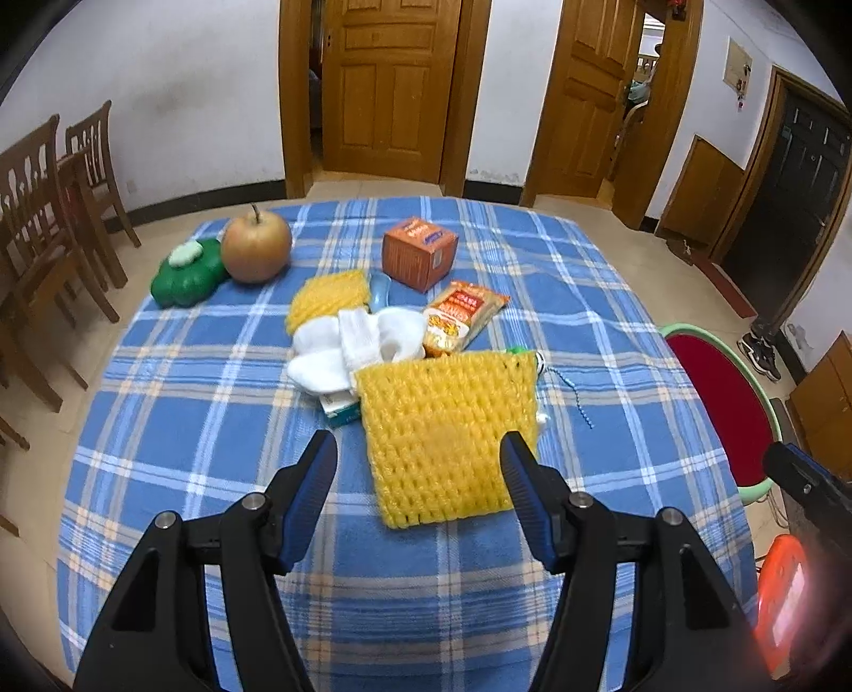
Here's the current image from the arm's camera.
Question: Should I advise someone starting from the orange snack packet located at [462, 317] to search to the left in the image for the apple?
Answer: yes

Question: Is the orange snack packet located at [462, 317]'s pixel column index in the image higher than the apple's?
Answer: yes

